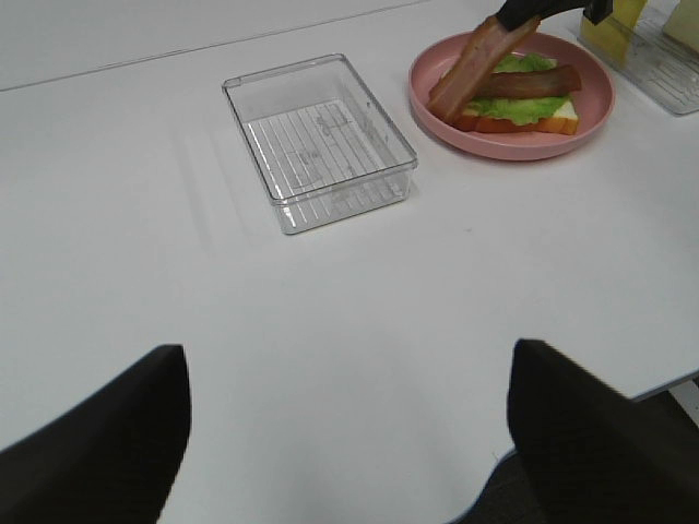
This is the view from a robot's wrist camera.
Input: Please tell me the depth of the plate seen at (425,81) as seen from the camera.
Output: 60.6 centimetres
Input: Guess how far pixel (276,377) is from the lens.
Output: 38.7 centimetres
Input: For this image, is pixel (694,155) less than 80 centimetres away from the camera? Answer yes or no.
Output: Yes
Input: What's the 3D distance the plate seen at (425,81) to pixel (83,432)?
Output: 57.7 centimetres
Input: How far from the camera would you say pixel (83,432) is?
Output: 8.1 centimetres
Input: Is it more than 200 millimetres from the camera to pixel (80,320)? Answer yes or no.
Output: Yes
